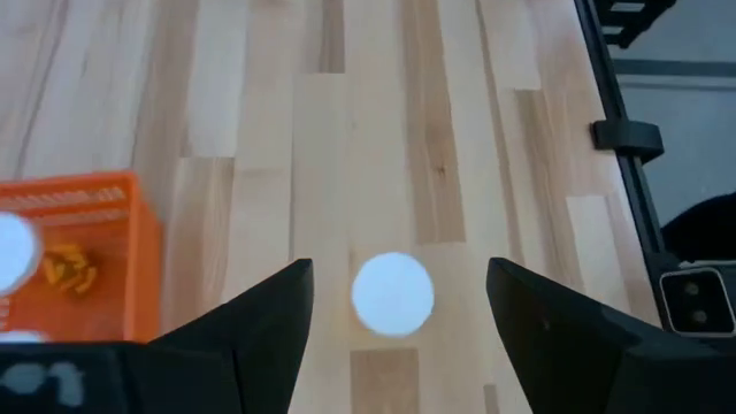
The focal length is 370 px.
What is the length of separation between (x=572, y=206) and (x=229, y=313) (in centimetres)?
29.8

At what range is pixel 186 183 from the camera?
0.927 feet

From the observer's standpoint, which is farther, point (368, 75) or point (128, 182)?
point (368, 75)

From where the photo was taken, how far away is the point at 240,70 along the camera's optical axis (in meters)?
0.317

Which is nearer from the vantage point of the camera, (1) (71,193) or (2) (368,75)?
(1) (71,193)

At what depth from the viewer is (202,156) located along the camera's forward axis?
29.0 centimetres

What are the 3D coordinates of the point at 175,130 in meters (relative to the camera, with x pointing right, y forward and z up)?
(-0.156, 0.296, 0.064)

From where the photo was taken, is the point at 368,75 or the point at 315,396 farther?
the point at 368,75

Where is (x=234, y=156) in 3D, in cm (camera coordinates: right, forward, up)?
(-10.7, 29.2, 4.2)

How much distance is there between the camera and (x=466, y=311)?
267mm

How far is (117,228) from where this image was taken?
26.6cm

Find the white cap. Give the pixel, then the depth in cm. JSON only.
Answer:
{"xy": [392, 294], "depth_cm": 20.2}

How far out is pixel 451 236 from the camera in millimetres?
284

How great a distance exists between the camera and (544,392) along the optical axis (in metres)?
0.078

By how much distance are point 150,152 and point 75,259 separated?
0.301ft

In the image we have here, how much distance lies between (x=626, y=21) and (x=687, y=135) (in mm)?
1159

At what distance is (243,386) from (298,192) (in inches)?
9.09

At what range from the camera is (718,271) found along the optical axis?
0.776ft
